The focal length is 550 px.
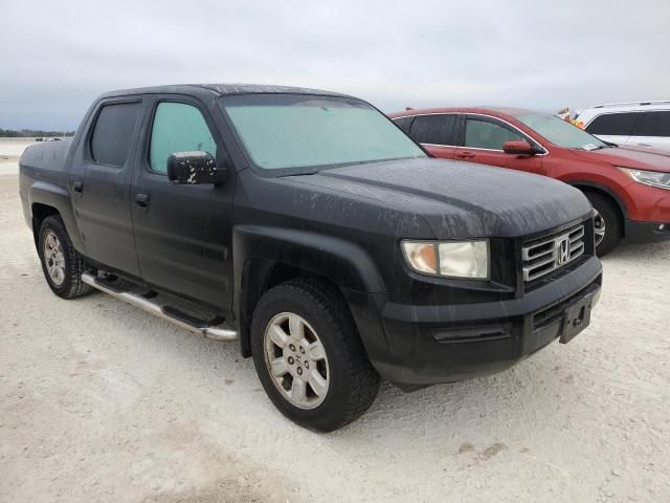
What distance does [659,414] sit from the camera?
9.68ft

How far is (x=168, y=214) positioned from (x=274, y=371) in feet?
4.01

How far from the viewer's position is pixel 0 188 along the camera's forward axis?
1544 centimetres

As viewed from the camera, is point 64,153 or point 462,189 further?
point 64,153

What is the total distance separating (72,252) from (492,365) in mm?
3853

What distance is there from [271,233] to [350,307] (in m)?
0.59

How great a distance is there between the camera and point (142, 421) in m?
3.02

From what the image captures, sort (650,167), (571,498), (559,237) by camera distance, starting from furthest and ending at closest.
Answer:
(650,167)
(559,237)
(571,498)

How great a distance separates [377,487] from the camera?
2473 mm

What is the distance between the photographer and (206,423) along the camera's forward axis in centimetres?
300

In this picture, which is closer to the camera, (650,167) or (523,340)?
(523,340)

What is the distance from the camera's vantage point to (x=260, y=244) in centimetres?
283

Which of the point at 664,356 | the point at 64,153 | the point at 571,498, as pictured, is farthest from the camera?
the point at 64,153

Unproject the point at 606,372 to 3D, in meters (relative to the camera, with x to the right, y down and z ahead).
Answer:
(1.70, 0.76, 3.44)

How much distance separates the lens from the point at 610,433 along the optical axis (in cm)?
280

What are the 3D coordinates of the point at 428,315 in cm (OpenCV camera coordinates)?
(40, 27, 235)

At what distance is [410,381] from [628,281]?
147 inches

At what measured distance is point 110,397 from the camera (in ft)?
10.8

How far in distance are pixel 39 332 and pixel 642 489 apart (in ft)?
13.6

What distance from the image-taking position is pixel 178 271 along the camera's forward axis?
11.5 feet

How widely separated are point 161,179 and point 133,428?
151cm

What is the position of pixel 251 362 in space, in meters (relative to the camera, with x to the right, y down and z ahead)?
(-0.57, 0.76, 3.77)
